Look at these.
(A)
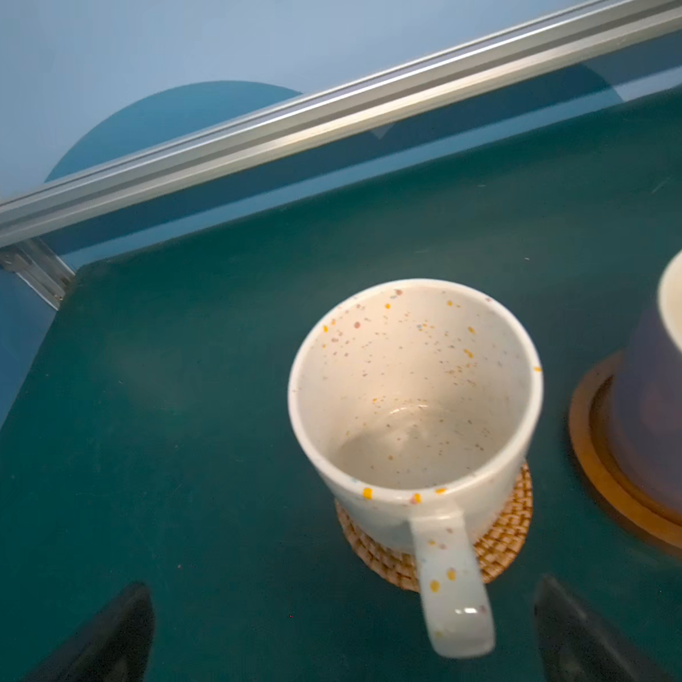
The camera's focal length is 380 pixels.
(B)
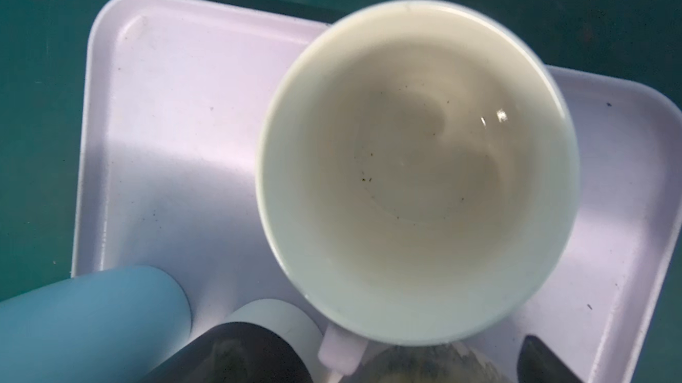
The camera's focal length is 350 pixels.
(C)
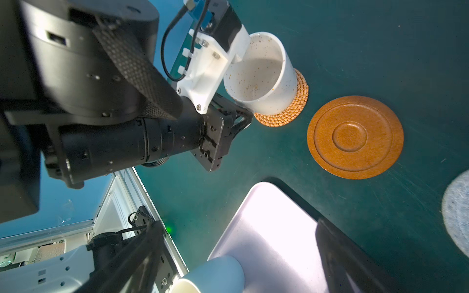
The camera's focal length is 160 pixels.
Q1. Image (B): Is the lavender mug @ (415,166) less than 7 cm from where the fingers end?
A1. Nope.

